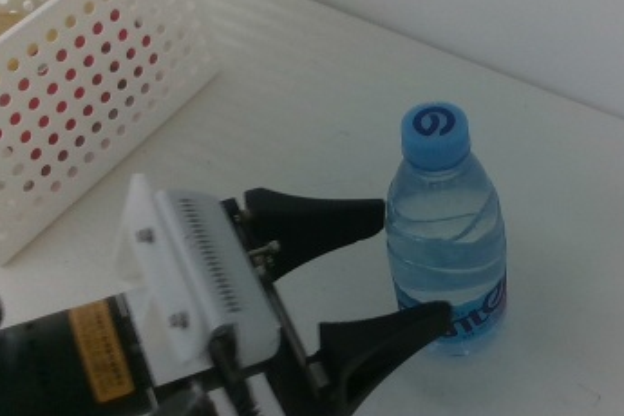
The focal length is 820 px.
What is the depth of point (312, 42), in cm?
68.3
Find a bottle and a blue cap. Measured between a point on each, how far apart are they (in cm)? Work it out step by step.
Bottle: at (445, 219), depth ≈ 39.4 cm
Blue cap: at (436, 138), depth ≈ 36.4 cm
Offset in the image plane ≈ 3.6 cm
Depth offset = 39.4 - 36.4 = 3.0 cm
Distance = √(offset in the image plane² + depth offset²) = √(3.6² + 3.0²) = 4.7 cm
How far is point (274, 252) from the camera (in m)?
0.397
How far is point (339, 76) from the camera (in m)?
0.653
